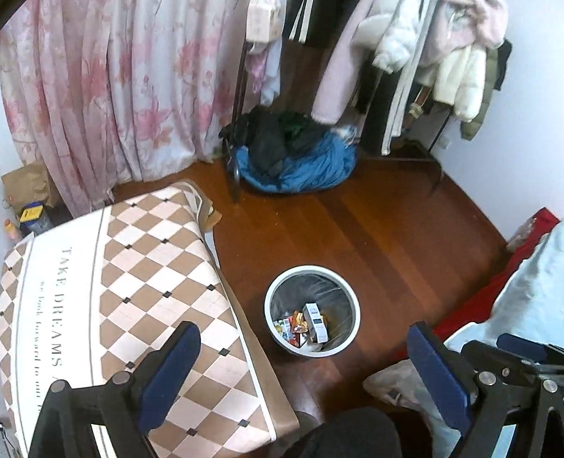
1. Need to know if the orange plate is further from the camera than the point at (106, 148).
I'd need a view that shows the orange plate, and this one doesn't.
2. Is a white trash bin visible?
Yes.
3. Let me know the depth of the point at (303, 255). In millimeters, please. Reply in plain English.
Depth: 1056 mm.
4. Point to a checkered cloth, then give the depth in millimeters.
(130, 300), 401 mm
